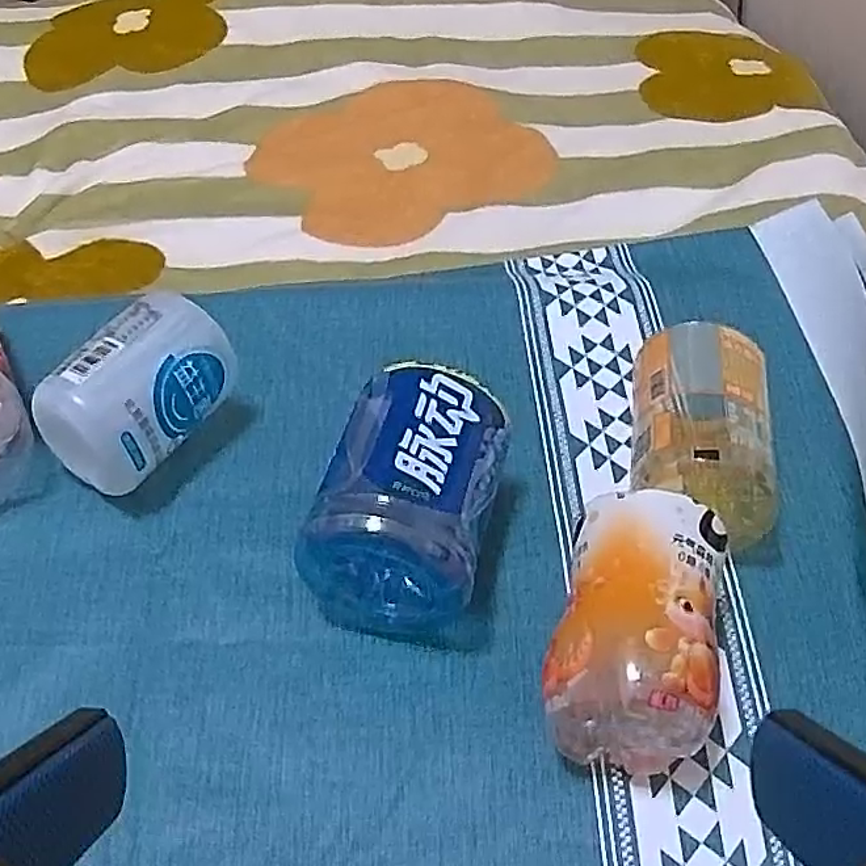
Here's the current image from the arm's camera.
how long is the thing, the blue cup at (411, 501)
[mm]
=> Approx. 104 millimeters.
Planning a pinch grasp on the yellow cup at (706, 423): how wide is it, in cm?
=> Approx. 5.5 centimeters.
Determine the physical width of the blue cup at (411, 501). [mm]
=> Approx. 62 millimeters.
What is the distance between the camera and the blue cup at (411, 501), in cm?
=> Approx. 33.5 centimeters.
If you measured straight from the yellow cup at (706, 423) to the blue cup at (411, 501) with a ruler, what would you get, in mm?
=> Approx. 116 millimeters.
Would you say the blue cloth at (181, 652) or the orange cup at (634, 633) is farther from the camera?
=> The blue cloth.
